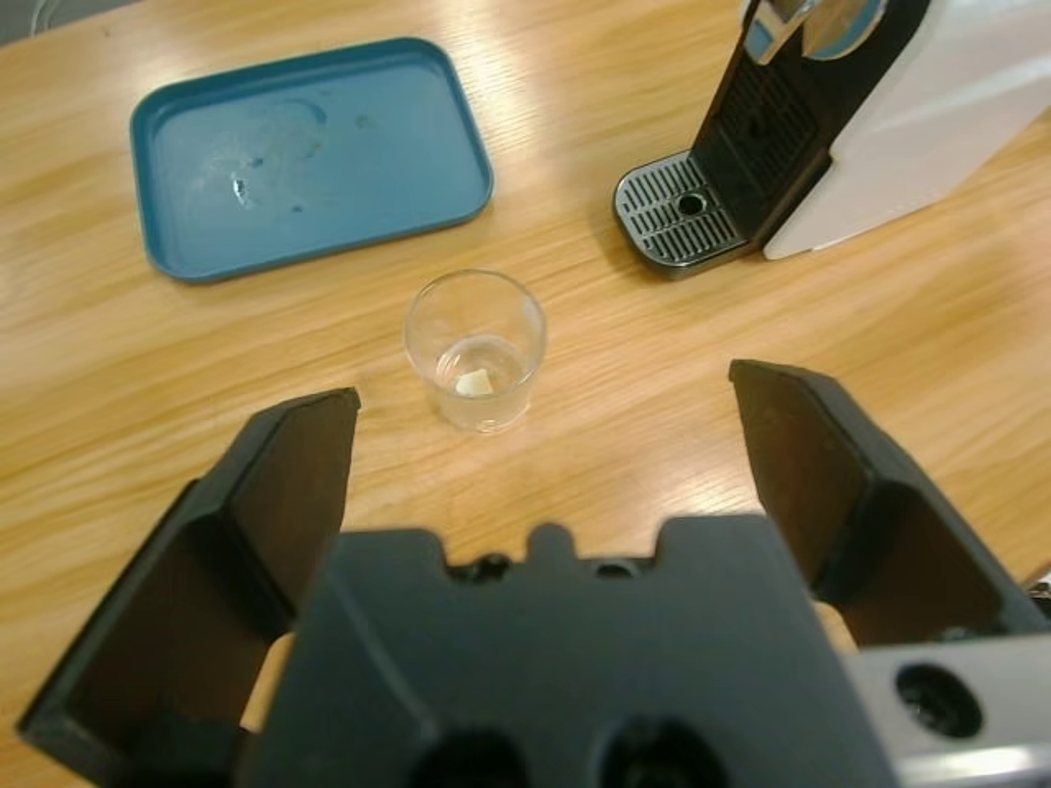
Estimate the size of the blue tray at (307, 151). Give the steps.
Physical span ≈ 24.2 cm
Opposite edges: (136, 196), (472, 117)
Apparent span = √((472 - 136)² + (196 - 117)²) = 345 px
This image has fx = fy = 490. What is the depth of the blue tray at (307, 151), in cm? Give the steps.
Depth = focal length · physical span / apparent span = 490 · 24.2 / 345 = 34.4 cm
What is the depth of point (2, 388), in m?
0.300
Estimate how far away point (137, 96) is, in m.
0.359
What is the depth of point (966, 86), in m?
0.232
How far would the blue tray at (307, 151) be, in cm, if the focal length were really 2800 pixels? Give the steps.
Depth = focal length · physical span / apparent span = 2800 · 24.2 / 345 = 196.4 cm
